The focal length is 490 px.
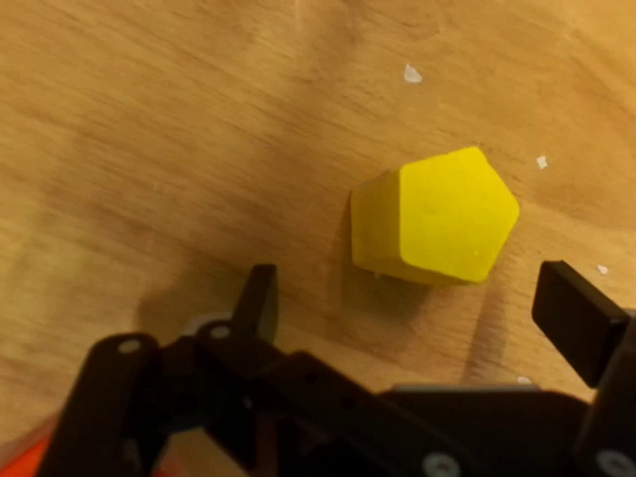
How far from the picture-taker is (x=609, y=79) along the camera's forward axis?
0.21 metres

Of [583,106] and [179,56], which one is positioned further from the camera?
[583,106]

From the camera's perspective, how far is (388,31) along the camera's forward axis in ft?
0.62

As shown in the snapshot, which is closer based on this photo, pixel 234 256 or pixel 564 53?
pixel 234 256

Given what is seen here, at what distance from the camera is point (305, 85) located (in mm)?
179

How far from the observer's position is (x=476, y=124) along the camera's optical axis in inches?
7.65

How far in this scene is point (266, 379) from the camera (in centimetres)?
9.1

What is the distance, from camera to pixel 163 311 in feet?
0.52

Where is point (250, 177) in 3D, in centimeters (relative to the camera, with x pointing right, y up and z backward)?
(-2.4, 2.1, -17.1)

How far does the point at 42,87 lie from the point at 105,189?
38 millimetres

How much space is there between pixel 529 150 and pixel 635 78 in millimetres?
68

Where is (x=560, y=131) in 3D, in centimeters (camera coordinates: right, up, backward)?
(10.2, 4.5, -20.4)

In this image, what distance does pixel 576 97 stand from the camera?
8.16 inches

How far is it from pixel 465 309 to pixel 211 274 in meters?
0.10

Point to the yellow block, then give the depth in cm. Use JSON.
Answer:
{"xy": [454, 216], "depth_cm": 13.8}

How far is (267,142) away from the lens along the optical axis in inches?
6.82

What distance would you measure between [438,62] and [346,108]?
4.4cm
